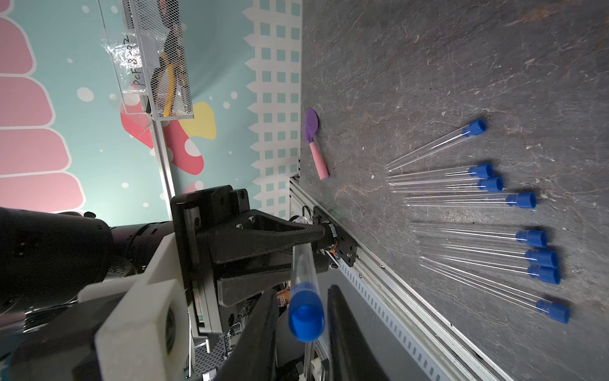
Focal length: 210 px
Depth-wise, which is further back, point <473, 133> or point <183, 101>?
Point <183, 101>, by depth.
